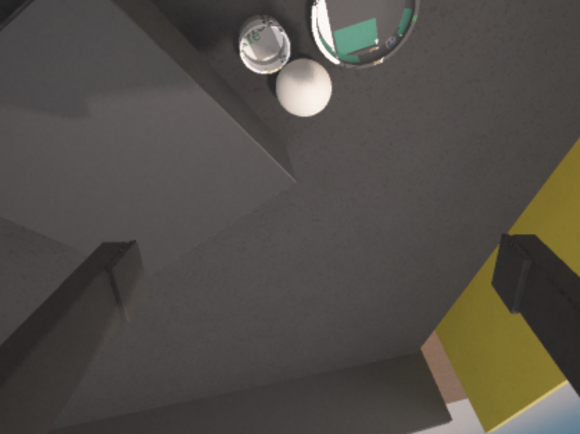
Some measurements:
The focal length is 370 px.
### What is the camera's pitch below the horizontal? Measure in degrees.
Approximately 41 degrees.

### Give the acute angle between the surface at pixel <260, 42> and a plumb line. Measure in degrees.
Approximately 90 degrees.

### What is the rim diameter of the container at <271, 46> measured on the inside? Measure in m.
Approximately 0.030 m.

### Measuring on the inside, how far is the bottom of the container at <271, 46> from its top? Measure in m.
Approximately 0.016 m.

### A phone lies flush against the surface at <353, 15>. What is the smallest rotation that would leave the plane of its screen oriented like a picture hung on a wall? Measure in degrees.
Approximately 90 degrees.

